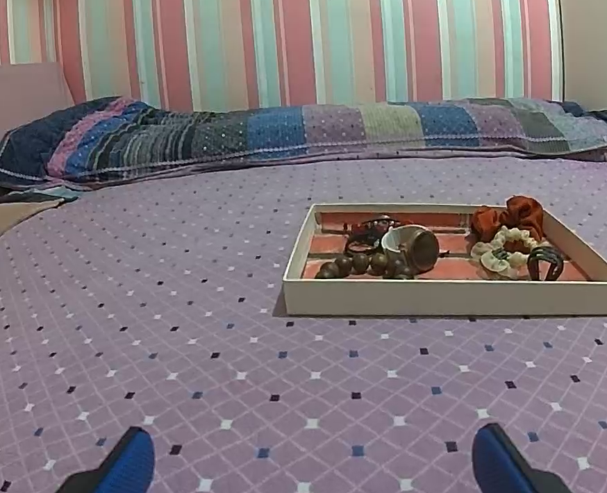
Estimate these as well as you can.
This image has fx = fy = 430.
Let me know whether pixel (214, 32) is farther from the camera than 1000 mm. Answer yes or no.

yes

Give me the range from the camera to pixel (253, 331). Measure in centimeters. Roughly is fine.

35 cm

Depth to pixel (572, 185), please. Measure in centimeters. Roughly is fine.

81 cm

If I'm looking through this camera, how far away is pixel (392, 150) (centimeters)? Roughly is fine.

113 cm

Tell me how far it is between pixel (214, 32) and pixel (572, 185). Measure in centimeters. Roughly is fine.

151 cm

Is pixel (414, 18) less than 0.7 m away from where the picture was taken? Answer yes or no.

no

